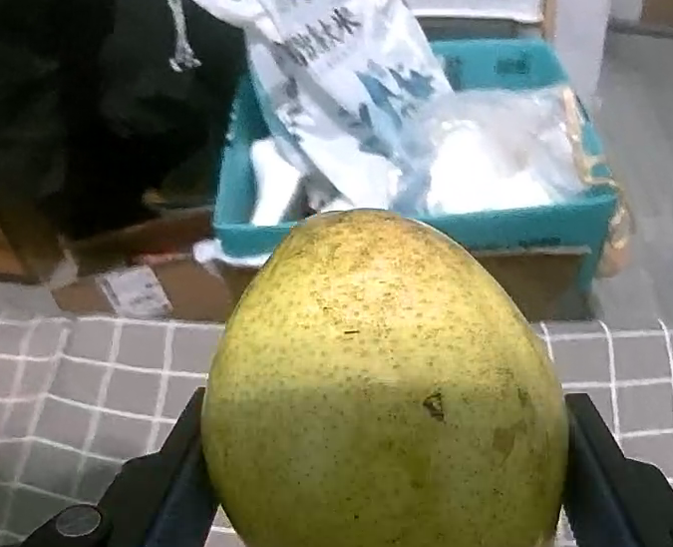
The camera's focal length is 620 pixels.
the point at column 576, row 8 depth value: 97 cm
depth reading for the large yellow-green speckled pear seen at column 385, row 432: 8 cm
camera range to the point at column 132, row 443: 36 cm
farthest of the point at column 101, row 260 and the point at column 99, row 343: The point at column 101, row 260
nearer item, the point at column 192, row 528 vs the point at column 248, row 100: The point at column 192, row 528
